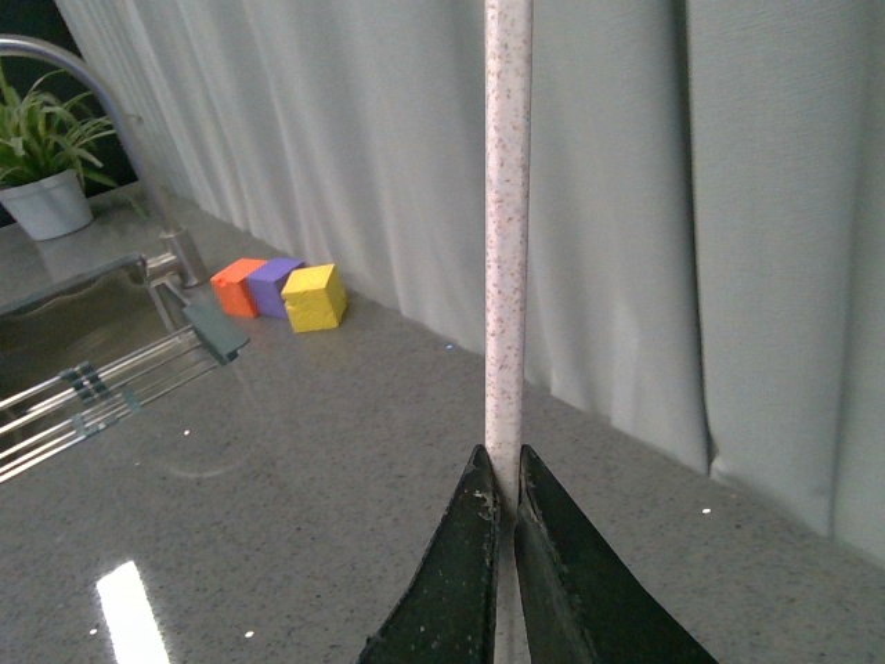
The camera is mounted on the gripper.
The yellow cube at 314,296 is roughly 78 millimeters across.
